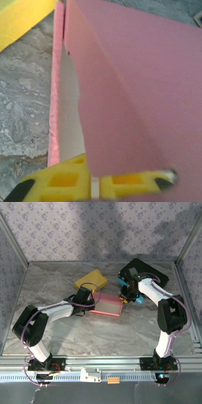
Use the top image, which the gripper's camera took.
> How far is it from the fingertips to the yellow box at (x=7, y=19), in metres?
About 0.100 m straight-line.
